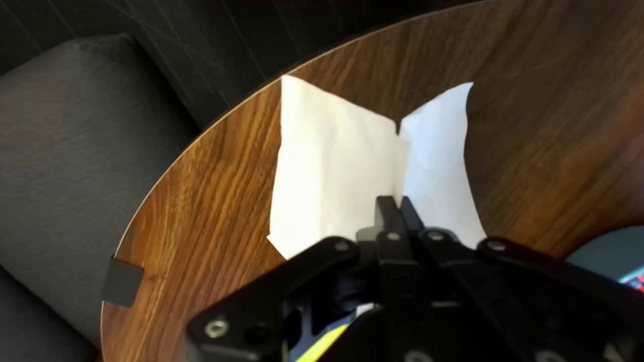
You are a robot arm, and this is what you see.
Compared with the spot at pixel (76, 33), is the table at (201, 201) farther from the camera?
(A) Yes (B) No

(B)

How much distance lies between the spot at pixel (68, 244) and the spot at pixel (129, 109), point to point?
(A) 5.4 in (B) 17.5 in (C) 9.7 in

(B)

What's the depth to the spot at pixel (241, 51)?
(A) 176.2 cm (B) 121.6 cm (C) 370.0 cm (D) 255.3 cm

(B)

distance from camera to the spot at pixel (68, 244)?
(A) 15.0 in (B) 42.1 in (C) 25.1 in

(B)

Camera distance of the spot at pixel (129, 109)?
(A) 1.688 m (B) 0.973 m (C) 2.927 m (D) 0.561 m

(B)

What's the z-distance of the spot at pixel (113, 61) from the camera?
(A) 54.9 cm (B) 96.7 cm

(B)

